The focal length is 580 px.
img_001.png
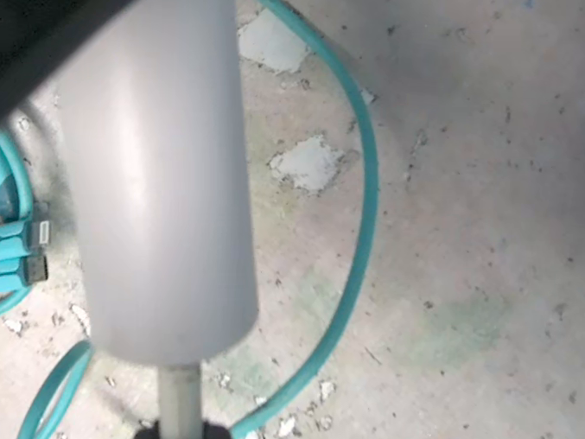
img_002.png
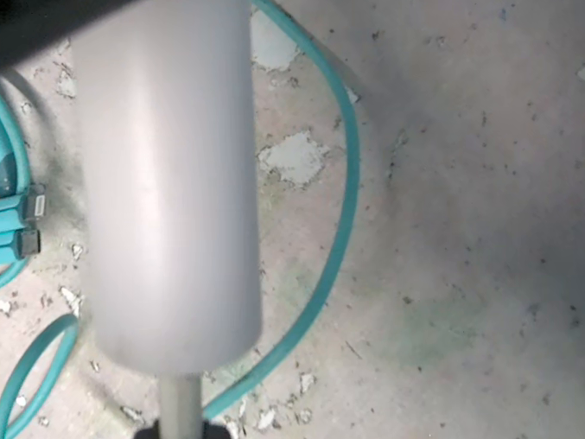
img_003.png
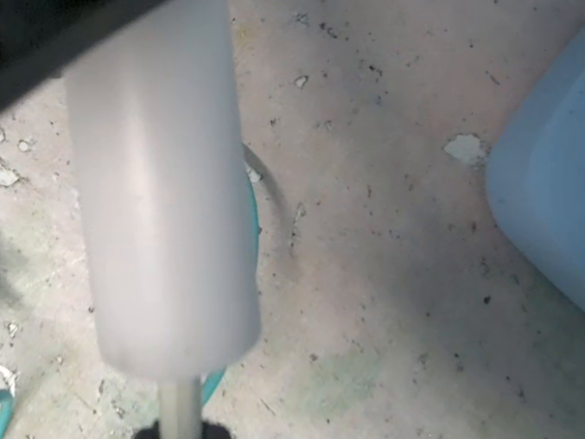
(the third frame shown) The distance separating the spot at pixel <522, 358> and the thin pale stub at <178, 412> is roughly 166 mm.
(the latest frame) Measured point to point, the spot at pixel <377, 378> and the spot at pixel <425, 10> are 120 mm apart.
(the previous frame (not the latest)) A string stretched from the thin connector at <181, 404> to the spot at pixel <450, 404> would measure 132 mm.
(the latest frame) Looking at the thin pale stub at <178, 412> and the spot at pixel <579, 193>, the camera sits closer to the thin pale stub at <178, 412>.
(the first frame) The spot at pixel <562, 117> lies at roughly 183 mm from the camera.
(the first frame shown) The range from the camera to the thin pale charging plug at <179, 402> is 87 mm.
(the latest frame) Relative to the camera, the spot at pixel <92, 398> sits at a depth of 197 mm.
